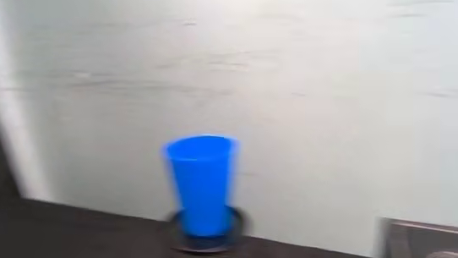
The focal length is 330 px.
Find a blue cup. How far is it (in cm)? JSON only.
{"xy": [201, 160], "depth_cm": 26.8}
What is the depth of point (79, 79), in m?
0.816
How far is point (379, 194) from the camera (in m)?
0.653
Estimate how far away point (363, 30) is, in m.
0.555
